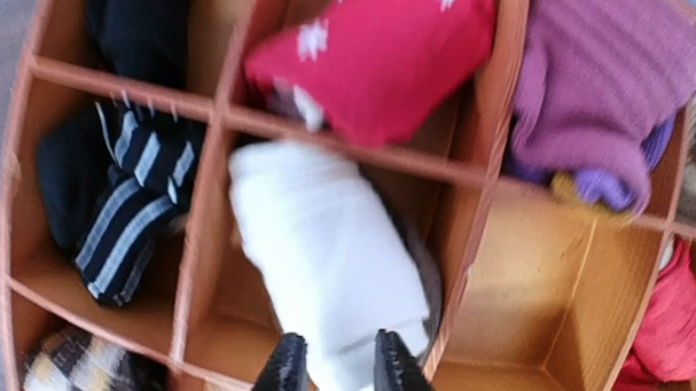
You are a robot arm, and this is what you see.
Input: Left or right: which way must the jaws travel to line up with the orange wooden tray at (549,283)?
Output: right
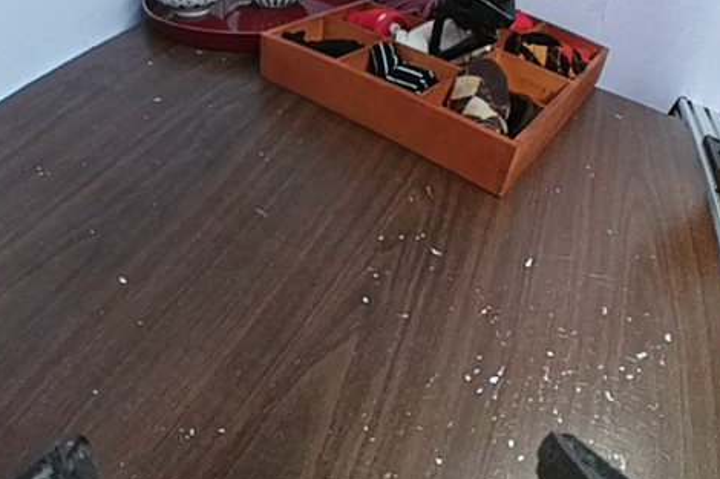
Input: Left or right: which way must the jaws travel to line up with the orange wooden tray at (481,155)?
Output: right
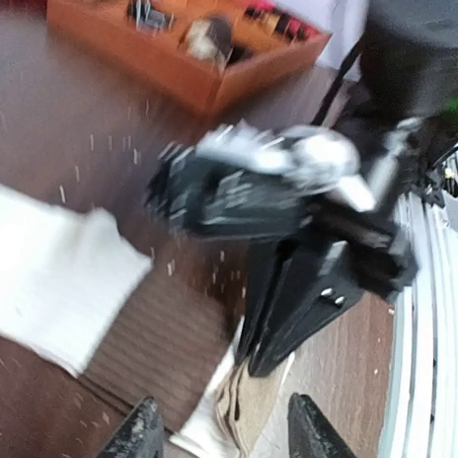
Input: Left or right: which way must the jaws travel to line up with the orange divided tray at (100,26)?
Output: left
